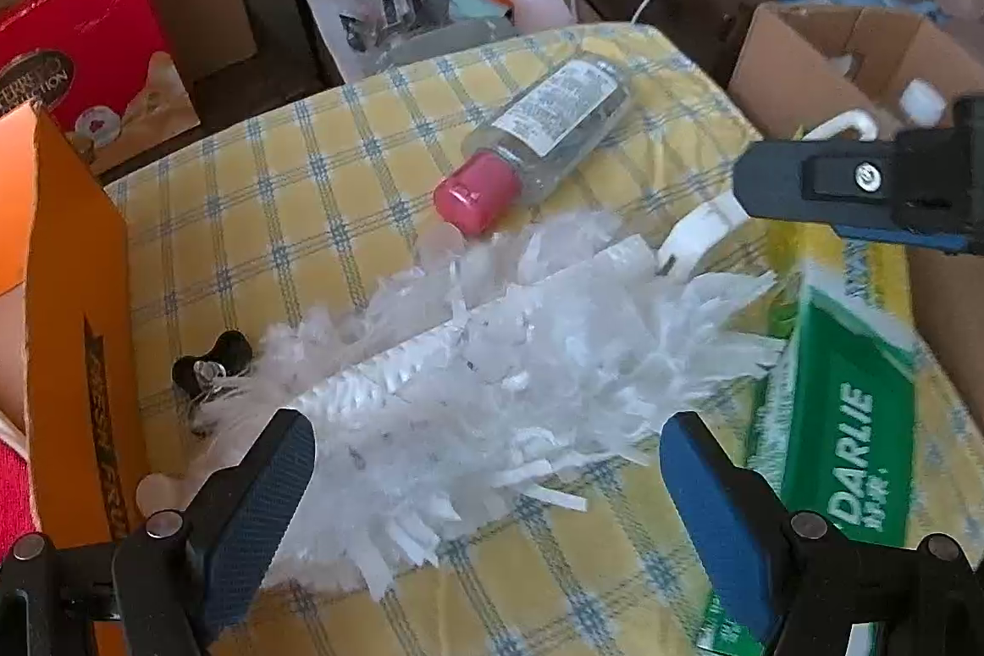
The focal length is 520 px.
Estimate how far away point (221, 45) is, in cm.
55.9
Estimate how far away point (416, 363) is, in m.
0.136
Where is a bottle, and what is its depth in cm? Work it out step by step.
Location: (529, 148)
Edge pixels: (501, 112), (565, 176)
Span in pixels = sqrt((565 - 501)^2 + (176 - 112)^2) = 91 px
Actual span ≈ 4.1 cm
Distance = focal length * actual span / span in pixels = 520 * 4.1 / 91 = 23.4 cm
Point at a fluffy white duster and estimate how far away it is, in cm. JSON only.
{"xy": [511, 363], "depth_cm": 13.6}
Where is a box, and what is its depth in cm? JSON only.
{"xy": [87, 49], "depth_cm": 37.8}
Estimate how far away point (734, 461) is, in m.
0.178
